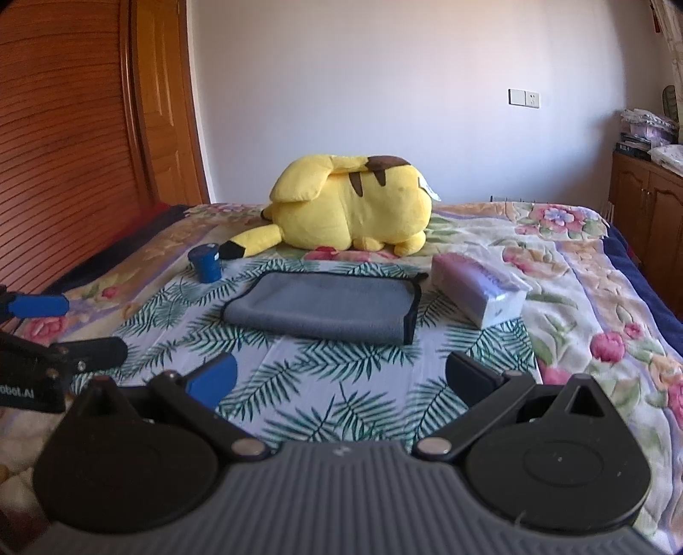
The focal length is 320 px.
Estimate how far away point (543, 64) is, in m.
1.06
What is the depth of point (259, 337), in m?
0.44
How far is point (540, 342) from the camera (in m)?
0.39
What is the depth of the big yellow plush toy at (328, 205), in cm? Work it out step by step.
Physical span ≈ 21.0 cm
Edge pixels: (327, 155), (329, 246)
Apparent span = √((329 − 327)² + (246 − 155)²) = 91 px
Depth = focal length × physical span / apparent span = 320 × 21.0 / 91 = 73.8 cm
